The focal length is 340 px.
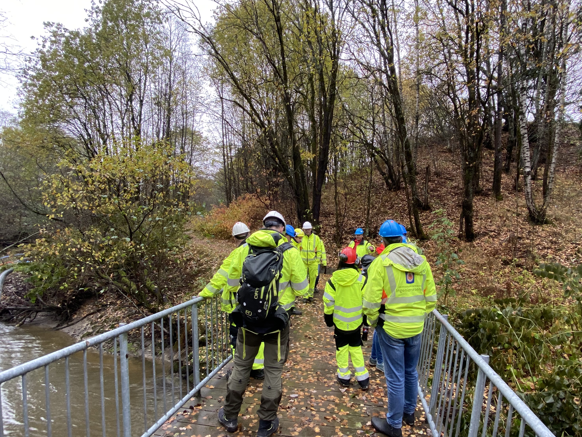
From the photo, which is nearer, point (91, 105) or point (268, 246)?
point (268, 246)

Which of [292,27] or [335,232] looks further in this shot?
[335,232]

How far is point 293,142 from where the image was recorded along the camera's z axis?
13335 millimetres

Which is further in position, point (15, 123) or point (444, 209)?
point (15, 123)

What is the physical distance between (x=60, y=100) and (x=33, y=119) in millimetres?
1486

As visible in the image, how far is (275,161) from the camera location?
56.4 ft

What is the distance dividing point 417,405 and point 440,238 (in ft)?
15.2

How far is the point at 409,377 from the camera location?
337 cm

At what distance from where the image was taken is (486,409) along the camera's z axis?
228 centimetres

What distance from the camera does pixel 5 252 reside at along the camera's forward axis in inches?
637

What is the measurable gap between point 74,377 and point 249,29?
11.9 metres

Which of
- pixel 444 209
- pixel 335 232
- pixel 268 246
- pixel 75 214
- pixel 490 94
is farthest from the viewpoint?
pixel 335 232

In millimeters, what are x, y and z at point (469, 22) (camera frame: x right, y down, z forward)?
(4870, -5305, 9219)

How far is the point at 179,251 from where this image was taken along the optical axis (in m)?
8.95

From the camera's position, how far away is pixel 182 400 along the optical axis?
3.82 m

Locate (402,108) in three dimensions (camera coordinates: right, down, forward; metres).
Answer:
(4.26, -4.13, 12.88)

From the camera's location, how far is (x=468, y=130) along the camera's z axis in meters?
11.2

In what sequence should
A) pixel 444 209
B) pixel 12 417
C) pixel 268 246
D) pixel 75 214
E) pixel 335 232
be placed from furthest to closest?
pixel 335 232, pixel 444 209, pixel 75 214, pixel 12 417, pixel 268 246

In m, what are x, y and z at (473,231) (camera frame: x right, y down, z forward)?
(6.60, 0.49, 11.89)

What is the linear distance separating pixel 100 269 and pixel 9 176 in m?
15.5

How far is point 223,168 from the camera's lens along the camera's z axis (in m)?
30.7

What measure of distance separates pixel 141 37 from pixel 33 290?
14214 millimetres

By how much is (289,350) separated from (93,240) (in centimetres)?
507
